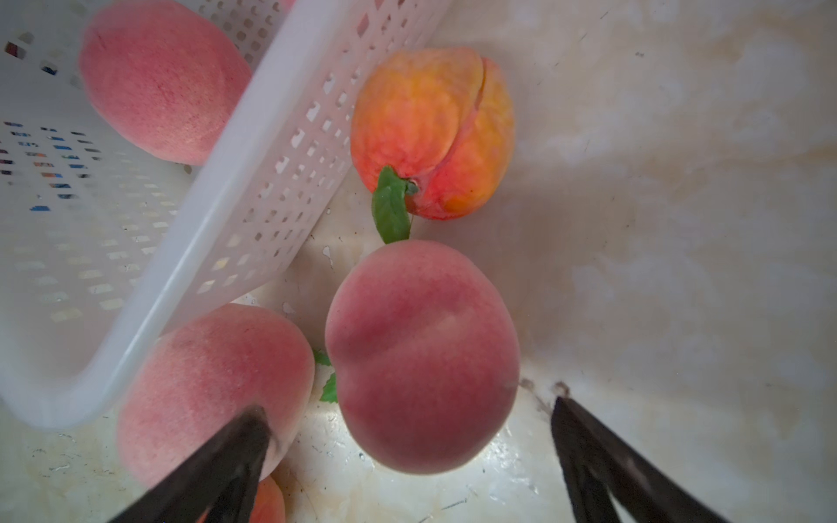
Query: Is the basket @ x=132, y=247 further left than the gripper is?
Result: yes
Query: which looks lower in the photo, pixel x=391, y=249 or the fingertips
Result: the fingertips
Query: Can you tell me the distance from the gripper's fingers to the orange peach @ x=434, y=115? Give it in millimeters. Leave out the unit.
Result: 98
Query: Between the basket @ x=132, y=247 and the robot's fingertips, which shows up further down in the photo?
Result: the robot's fingertips
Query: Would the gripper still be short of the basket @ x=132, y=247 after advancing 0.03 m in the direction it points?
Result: yes
